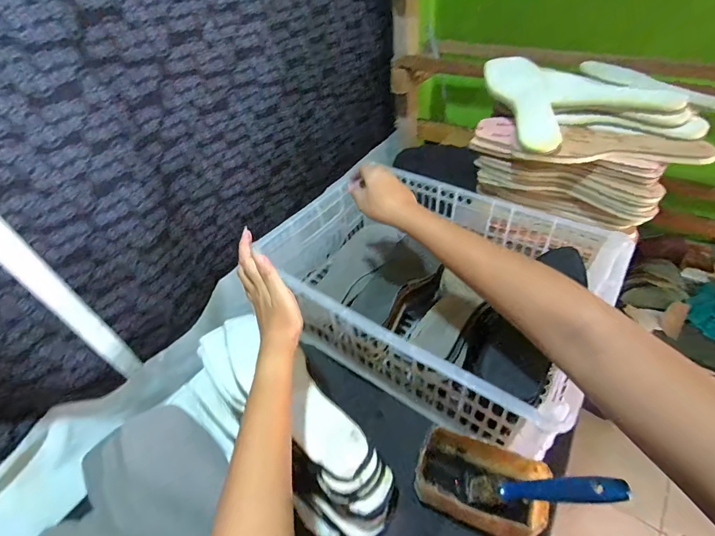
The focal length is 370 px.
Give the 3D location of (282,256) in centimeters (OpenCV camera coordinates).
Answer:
(-11.8, -1.9, 58.6)

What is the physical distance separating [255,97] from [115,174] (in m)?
0.296

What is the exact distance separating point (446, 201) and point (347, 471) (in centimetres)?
43.7

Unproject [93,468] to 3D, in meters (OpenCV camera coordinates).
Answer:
(-0.296, 0.224, 0.415)

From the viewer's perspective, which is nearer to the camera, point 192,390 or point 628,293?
point 192,390

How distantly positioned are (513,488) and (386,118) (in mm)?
915

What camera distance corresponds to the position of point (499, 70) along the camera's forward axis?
0.578 m

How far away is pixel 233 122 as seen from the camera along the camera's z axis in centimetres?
66.7

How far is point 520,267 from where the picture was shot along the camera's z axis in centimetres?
32.6

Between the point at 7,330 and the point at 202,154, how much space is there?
14.40 inches

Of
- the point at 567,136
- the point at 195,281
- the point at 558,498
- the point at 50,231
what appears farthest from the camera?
the point at 195,281

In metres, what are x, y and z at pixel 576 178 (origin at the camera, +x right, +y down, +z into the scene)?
(0.307, -0.126, 0.529)

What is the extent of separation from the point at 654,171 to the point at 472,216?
0.238 m

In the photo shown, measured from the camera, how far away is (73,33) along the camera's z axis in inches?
16.85

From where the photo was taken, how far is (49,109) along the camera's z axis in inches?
16.76

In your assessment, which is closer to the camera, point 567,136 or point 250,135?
point 567,136

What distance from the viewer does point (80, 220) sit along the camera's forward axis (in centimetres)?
47.7

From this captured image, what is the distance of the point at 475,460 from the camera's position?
435mm

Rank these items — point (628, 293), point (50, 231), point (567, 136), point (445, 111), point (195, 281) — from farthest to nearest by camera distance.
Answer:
point (445, 111), point (628, 293), point (195, 281), point (567, 136), point (50, 231)

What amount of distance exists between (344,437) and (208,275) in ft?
1.430

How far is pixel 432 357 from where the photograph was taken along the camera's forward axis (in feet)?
1.300

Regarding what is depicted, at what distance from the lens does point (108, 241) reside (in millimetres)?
513

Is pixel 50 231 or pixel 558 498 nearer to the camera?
pixel 558 498
